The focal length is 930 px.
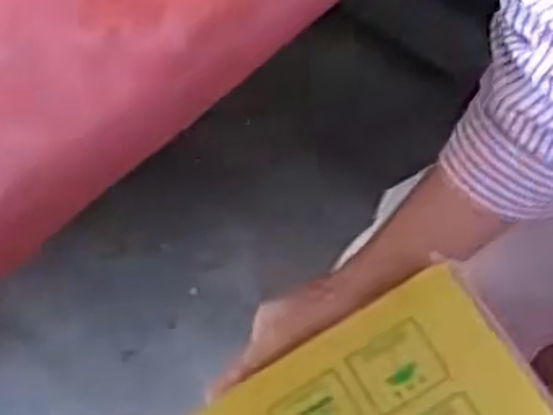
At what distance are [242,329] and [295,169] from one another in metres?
0.193

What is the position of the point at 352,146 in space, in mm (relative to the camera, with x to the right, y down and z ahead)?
(87, -71, 1085)

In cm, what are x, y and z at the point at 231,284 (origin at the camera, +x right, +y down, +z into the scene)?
(-5.2, 8.8, 107.4)

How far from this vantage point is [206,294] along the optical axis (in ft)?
3.477

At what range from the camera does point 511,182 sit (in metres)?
0.467

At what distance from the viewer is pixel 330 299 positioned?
51.1cm

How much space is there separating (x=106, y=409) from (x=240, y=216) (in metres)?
0.260

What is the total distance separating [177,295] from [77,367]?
0.136 m

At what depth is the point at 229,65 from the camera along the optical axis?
0.374 meters

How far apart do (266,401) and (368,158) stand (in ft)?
2.242

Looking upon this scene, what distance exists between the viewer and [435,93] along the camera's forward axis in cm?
108.1

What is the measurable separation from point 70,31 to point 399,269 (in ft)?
0.772

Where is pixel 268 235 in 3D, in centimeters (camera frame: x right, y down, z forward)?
(-1.0, 3.2, 108.4)

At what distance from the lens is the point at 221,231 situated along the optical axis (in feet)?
3.495

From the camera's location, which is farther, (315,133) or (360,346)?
(315,133)

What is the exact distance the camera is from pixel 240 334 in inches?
42.30

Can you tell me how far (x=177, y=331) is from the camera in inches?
41.13

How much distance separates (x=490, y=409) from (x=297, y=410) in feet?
0.284

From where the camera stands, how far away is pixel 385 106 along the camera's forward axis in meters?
1.076
